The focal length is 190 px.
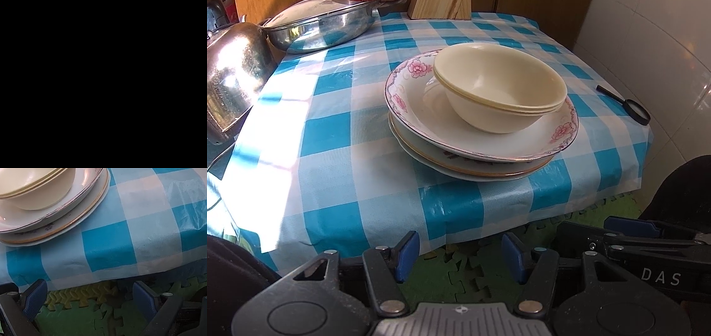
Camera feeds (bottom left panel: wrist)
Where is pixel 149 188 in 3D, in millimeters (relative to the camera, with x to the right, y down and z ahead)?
(59, -80, 233)

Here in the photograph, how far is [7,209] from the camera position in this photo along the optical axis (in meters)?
0.24

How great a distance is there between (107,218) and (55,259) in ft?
0.27

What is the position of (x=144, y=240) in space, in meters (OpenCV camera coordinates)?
(0.046, -0.012, 0.219)

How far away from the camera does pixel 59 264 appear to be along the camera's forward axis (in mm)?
236

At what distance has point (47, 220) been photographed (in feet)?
0.59

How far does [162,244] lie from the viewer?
0.22 metres

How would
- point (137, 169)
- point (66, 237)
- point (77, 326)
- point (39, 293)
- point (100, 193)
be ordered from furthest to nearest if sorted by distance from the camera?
1. point (77, 326)
2. point (137, 169)
3. point (66, 237)
4. point (100, 193)
5. point (39, 293)

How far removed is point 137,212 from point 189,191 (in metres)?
0.07

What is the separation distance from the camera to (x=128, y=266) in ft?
0.77

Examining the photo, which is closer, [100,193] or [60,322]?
[100,193]

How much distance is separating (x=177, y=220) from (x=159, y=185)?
51mm

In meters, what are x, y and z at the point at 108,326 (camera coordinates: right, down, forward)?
(0.013, 0.180, 0.450)

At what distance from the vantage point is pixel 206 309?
75mm

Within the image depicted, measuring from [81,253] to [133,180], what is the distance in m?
0.12

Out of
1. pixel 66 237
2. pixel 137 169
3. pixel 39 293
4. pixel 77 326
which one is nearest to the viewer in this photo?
pixel 39 293

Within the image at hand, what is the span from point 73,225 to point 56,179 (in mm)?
52

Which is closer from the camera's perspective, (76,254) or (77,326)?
(76,254)

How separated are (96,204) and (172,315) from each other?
162 mm

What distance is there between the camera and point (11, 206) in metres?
0.24

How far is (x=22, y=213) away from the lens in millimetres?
223

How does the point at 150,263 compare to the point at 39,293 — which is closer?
the point at 39,293

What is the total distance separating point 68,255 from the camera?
232 millimetres
